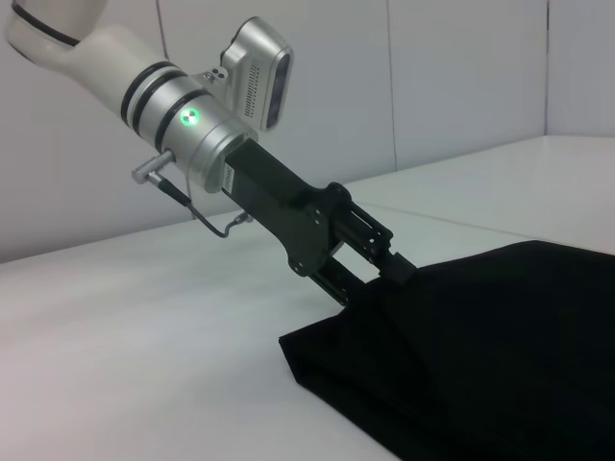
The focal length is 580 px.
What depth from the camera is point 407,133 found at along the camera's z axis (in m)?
1.059

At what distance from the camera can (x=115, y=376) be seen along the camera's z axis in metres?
0.406

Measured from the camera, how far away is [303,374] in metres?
0.375

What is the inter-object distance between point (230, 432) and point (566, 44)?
1096 millimetres

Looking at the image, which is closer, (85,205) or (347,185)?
(85,205)

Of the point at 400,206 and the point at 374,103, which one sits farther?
the point at 374,103

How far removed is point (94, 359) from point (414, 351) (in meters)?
0.236

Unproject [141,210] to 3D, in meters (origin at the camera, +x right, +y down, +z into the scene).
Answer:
(-0.244, -0.030, 0.832)

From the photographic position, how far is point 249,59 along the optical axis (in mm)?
462

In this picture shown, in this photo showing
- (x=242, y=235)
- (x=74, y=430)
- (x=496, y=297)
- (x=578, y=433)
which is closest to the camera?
(x=578, y=433)

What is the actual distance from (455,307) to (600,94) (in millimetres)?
869

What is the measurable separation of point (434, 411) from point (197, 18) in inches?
26.36

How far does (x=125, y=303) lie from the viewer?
0.543 m

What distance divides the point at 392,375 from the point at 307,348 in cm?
6.8

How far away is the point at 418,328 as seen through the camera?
1.355ft

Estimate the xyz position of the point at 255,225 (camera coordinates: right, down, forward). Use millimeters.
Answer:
(-78, -9, 775)

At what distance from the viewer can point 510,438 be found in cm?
29.3

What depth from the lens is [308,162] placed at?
0.962 metres

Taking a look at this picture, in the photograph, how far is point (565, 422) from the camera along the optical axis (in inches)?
11.83

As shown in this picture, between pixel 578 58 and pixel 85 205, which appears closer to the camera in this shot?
pixel 85 205

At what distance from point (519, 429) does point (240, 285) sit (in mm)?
317

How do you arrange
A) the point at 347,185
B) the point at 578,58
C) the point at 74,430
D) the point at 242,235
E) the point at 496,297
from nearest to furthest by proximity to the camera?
the point at 74,430, the point at 496,297, the point at 242,235, the point at 347,185, the point at 578,58

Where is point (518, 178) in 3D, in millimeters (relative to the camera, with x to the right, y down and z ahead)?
(312, -82, 890)
